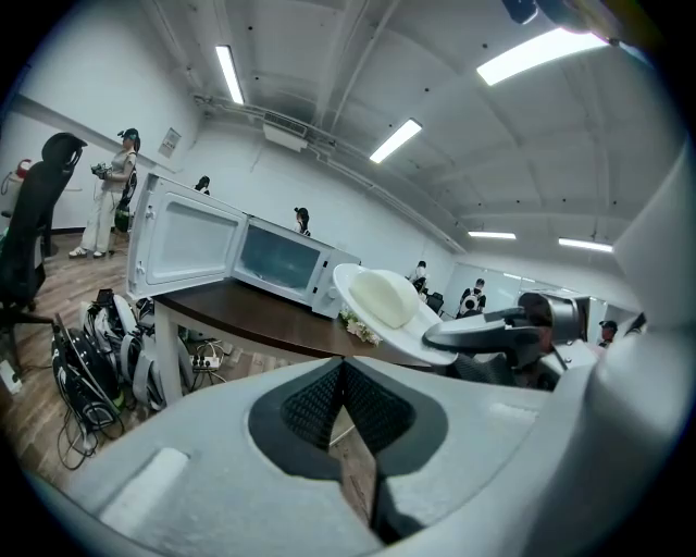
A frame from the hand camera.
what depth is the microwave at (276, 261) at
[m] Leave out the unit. 0.60
